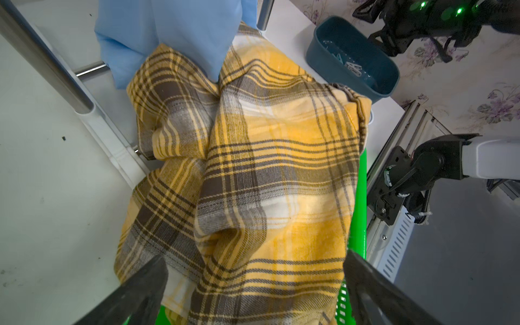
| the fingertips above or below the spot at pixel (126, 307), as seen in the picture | above |
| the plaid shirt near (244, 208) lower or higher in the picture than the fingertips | higher |
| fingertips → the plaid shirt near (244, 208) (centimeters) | 6.6 |
